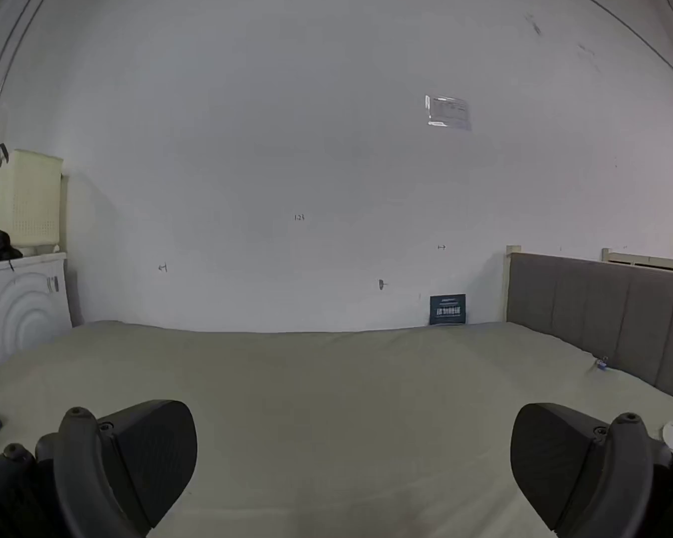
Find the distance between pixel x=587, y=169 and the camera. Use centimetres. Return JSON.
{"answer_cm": 116.6}
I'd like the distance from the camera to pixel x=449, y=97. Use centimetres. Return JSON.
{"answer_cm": 111.0}
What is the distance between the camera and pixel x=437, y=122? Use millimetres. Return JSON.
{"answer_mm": 1123}
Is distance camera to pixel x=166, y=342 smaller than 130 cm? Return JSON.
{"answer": true}
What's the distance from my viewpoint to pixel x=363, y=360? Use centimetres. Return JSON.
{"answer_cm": 83.6}
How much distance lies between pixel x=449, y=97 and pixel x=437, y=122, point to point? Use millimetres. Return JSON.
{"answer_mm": 162}
